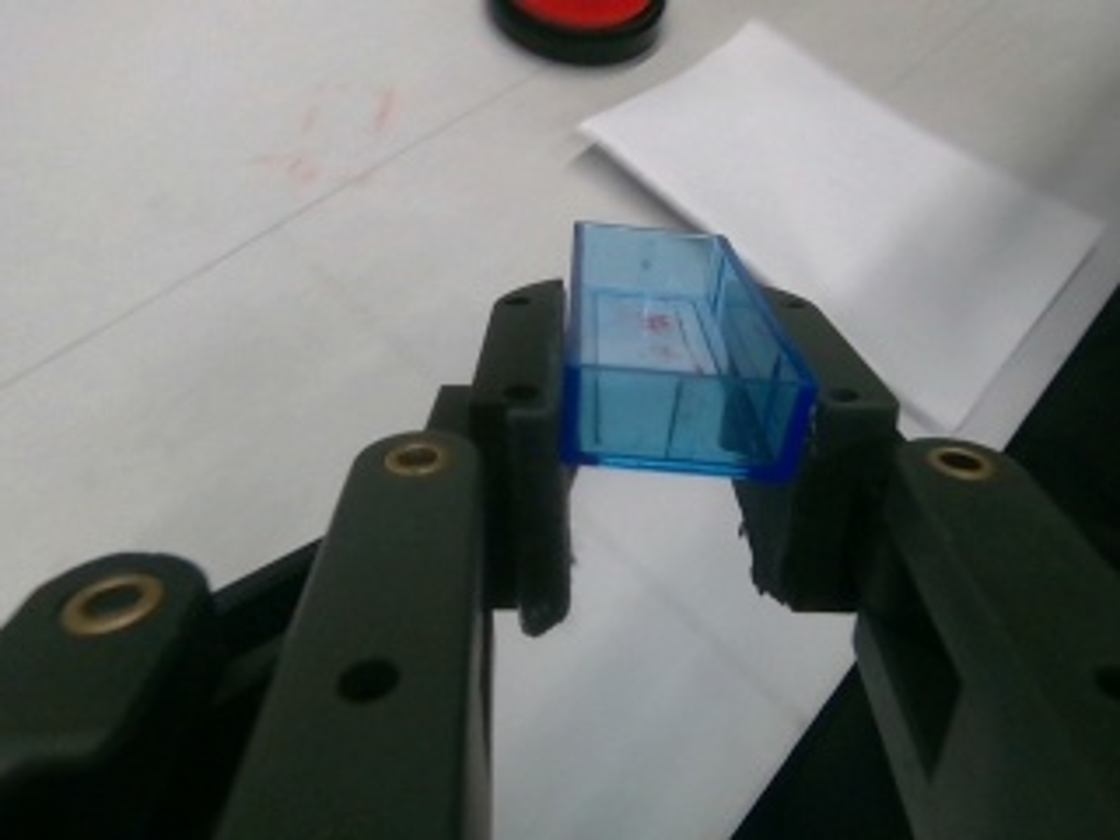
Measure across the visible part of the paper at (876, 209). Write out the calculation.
Actual span ≈ 15.0 cm
Opposite edges: (711, 56), (1016, 339)
Span in pixels = sqrt((1016 - 711)^2 + (339 - 56)^2) = 416 px
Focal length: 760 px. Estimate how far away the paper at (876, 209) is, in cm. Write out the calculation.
Distance = focal length * actual span / span in pixels = 760 * 15.0 / 416 = 27.4 cm
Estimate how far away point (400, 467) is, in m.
0.08
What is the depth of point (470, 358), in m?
0.21
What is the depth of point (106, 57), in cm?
24.8
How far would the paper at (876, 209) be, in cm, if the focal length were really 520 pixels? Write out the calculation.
Distance = focal length * actual span / span in pixels = 520 * 15.0 / 416 = 18.8 cm
